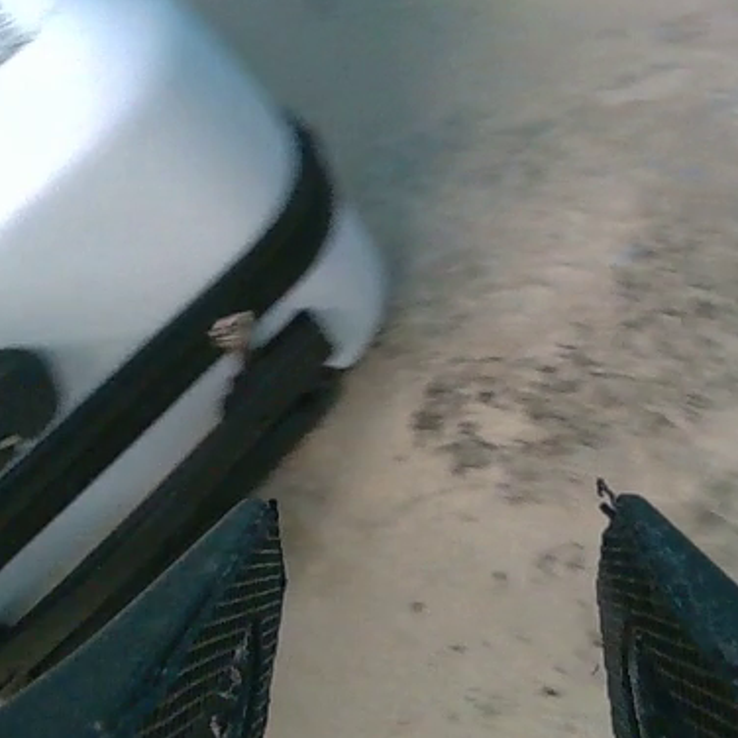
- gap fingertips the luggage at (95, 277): 189 mm
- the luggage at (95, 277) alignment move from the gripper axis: 111 mm left, 42 mm down
